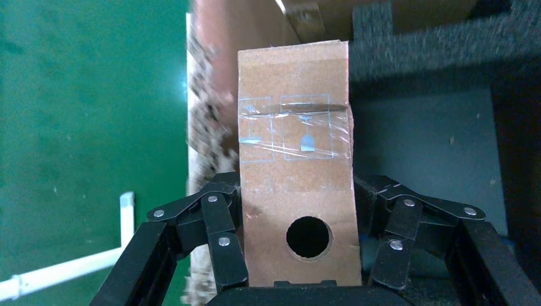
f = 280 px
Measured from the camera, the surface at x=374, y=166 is 326 millimetres away.
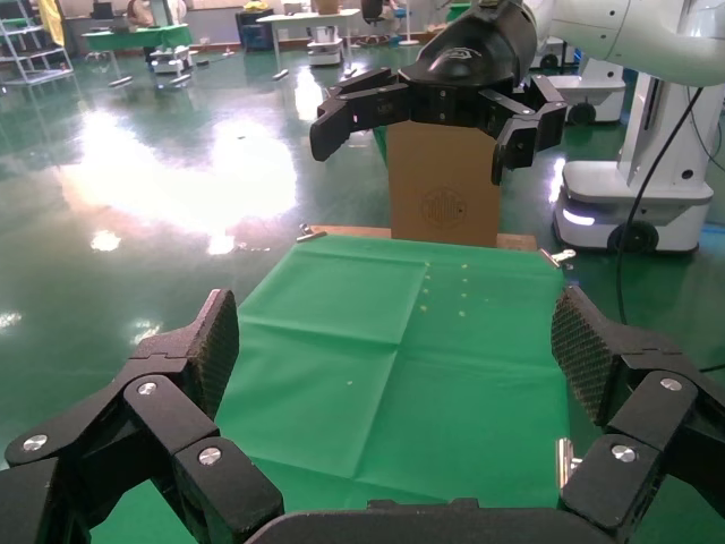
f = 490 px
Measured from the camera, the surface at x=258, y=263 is 2278 millimetres away.
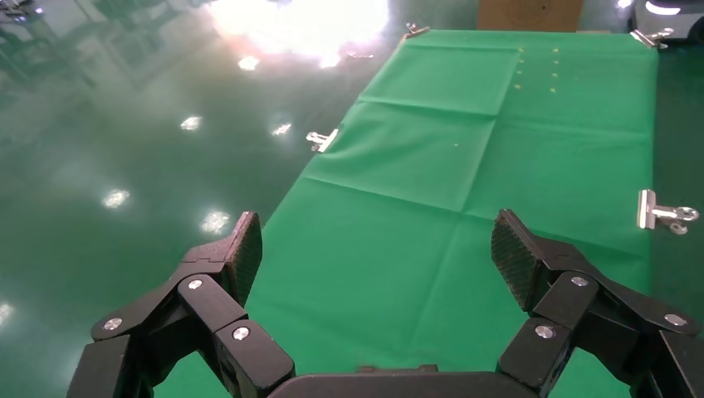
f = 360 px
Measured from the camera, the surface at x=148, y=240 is 661 millimetres away.
